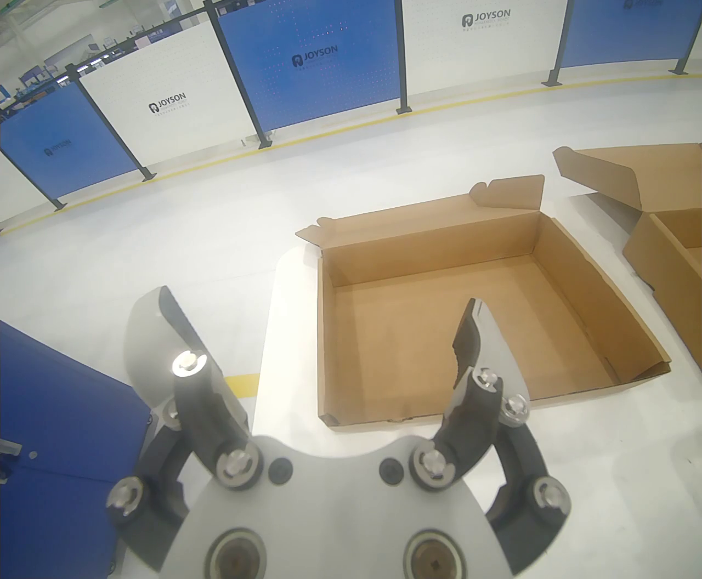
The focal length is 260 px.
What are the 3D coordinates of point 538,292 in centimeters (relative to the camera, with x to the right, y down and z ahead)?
(26.4, 0.5, 34.0)

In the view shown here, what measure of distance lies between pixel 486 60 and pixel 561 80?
3.129ft

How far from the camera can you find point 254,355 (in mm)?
1276

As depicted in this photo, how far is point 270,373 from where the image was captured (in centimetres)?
34.5

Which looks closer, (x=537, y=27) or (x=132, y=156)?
(x=537, y=27)

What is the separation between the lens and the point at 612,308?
25.5 centimetres

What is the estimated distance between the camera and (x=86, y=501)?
0.729 metres

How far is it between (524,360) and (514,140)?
2.374m

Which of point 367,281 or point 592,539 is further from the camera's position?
point 367,281

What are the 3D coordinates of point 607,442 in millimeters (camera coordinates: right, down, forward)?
(258, 148, 228)

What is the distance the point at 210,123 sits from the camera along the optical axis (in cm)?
277.8

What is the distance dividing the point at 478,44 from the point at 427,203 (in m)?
2.869

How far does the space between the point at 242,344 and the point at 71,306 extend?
1597 mm

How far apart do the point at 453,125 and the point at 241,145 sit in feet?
7.565

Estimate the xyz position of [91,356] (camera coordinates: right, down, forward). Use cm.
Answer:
(-148.2, 40.4, 147.5)

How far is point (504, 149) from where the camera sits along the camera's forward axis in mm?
1905

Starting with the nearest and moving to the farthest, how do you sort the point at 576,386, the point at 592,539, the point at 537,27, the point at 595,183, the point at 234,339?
1. the point at 592,539
2. the point at 576,386
3. the point at 595,183
4. the point at 234,339
5. the point at 537,27

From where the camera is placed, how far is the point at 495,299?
34.8 centimetres

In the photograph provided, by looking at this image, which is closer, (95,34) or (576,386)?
(576,386)

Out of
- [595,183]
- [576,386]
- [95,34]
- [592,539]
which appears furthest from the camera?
[95,34]

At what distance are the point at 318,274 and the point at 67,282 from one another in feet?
9.300

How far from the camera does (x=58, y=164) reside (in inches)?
116.41

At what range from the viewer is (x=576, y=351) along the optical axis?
0.284 m
